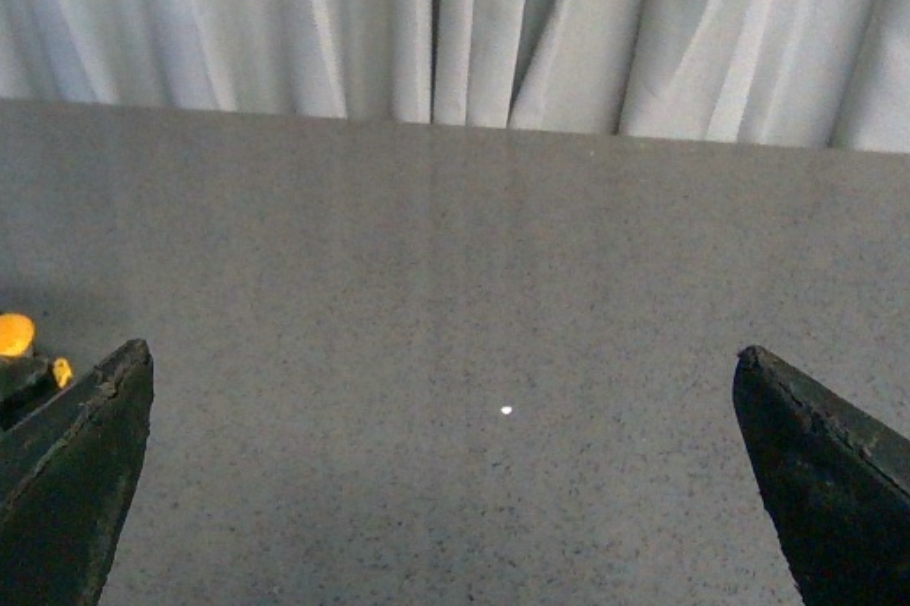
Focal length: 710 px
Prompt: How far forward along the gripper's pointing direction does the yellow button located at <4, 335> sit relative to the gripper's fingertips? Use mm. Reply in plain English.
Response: In the pointing direction, the distance still to close between the jaws and the yellow button located at <4, 335> is 177 mm.

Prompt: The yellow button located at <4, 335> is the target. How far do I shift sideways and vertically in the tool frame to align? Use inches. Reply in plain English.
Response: In the tool frame, pointing the fingers straight at the yellow button located at <4, 335> calls for a shift of 7.4 in to the left and 5.8 in down.

